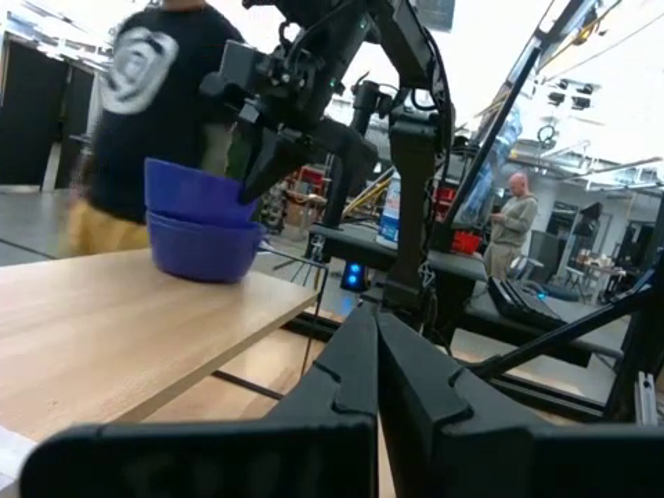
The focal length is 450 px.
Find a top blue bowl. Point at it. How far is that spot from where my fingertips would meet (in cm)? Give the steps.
Where the fingertips would meet: at (380, 332), depth ≈ 11.0 cm
Top blue bowl: at (191, 195), depth ≈ 42.3 cm
Forward = object depth − fingertip depth = 42.3 − 11.0 = 31.3 cm
Right of the fingertips ≈ -14.9 cm
Down from the fingertips ≈ -7.4 cm
Distance = √(forward² + right² + down²) = √(31.3² + (-14.9)² + (-7.4)²) = 35.4 cm
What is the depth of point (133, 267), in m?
0.432
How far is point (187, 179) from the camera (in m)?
0.422
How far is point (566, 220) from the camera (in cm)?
366.5
